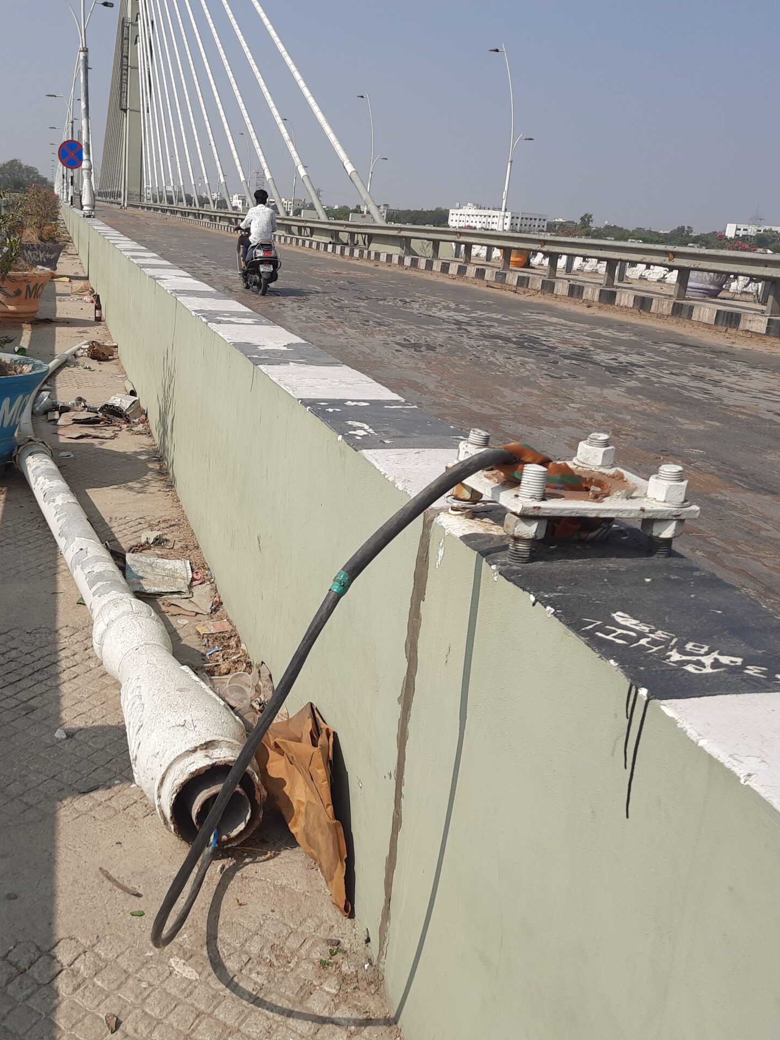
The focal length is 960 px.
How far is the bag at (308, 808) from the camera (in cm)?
208.7
